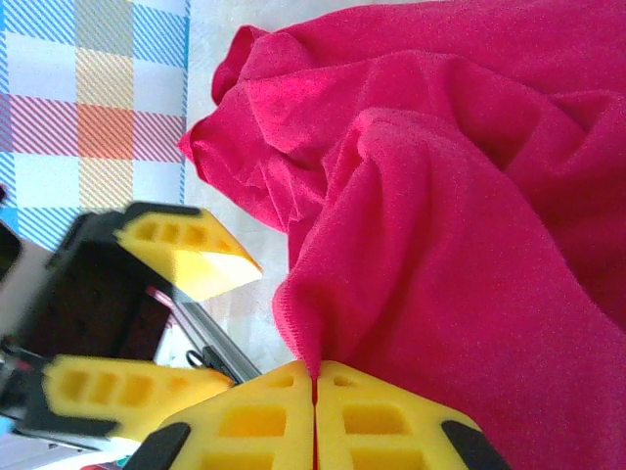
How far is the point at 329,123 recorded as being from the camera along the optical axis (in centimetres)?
25.8

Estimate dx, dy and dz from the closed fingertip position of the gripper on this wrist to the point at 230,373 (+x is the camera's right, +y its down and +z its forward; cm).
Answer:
(-11.0, 15.5, 43.8)

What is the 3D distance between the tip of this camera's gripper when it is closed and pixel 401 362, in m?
0.037

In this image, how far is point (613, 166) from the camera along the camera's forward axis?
139 mm

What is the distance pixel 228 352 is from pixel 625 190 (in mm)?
510

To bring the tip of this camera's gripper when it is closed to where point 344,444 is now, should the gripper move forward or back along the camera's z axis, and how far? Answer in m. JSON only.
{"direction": "back", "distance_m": 0.035}

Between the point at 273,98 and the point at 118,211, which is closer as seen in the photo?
the point at 118,211

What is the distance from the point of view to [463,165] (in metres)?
0.131

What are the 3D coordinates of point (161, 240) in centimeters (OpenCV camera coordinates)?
(-6.6, 0.2, 17.3)

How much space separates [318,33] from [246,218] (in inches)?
9.81

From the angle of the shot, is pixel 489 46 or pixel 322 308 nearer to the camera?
pixel 322 308

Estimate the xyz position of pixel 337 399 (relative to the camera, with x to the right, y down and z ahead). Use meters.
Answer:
(0.005, 0.030, 0.070)

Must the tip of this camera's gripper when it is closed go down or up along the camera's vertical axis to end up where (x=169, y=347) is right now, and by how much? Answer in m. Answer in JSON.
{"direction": "down", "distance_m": 0.202}

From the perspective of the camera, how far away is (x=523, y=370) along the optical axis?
0.386 feet

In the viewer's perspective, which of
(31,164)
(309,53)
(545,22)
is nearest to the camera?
(545,22)

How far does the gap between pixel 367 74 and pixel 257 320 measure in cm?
32.8

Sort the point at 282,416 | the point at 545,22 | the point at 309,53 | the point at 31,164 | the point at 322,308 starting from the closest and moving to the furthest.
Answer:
the point at 282,416, the point at 322,308, the point at 545,22, the point at 309,53, the point at 31,164

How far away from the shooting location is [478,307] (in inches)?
4.84

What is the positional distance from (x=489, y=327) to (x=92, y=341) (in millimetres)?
169

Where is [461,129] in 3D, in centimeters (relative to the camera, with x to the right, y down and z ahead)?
(7.3, -5.1, 18.3)

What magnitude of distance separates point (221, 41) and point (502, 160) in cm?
46.9

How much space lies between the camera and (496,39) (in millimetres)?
181

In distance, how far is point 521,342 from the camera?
120mm

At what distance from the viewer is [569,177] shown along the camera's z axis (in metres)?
0.146

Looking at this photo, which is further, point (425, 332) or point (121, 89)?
point (121, 89)

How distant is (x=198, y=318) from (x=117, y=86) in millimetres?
422

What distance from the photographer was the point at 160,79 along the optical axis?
2.267ft
